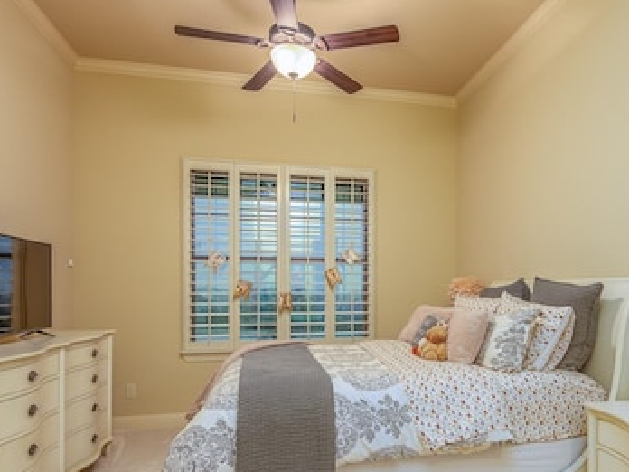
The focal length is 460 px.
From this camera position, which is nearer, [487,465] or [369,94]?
[487,465]

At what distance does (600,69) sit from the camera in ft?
8.66

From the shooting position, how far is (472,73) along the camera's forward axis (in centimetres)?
420

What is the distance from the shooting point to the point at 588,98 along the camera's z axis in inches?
107

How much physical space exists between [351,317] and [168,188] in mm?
2035

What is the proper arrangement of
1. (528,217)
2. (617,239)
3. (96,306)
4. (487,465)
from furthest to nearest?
1. (96,306)
2. (528,217)
3. (617,239)
4. (487,465)

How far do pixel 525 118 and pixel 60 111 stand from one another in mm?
3671

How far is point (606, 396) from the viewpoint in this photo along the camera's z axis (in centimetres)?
206

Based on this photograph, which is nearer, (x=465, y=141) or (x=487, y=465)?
(x=487, y=465)

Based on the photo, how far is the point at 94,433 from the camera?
10.3 feet

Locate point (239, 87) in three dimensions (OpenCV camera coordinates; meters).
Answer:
(-0.63, -1.31, 4.53)

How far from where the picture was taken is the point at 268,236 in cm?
445

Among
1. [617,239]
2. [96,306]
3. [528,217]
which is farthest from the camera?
[96,306]

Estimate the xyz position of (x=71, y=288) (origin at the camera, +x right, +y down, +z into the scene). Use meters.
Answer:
(-2.01, 0.48, 4.18)

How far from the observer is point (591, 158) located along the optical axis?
266cm

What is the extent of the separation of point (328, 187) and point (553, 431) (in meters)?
3.10

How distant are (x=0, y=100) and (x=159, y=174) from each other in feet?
4.25

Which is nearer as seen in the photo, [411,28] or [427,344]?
[427,344]

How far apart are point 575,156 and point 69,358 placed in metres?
3.34

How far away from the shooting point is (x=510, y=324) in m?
2.25

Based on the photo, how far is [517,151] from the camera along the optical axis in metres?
3.53

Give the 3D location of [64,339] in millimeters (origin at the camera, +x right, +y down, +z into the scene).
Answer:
(-1456, 638, 2910)

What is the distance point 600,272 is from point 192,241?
11.0ft
